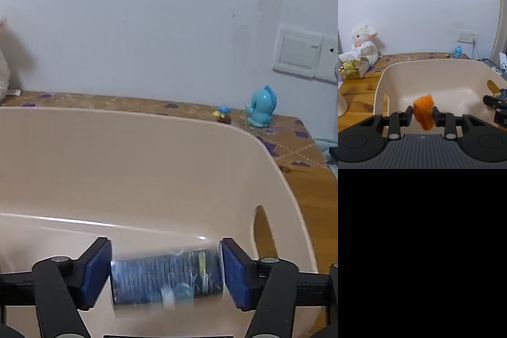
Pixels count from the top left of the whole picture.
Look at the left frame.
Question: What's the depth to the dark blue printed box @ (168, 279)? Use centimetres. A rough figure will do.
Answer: 12 cm

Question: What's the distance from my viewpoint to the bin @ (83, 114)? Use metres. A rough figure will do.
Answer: 0.27 m

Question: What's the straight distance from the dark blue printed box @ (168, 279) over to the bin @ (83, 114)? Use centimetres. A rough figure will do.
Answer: 18 cm

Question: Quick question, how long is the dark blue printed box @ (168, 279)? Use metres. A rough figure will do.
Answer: 0.04 m

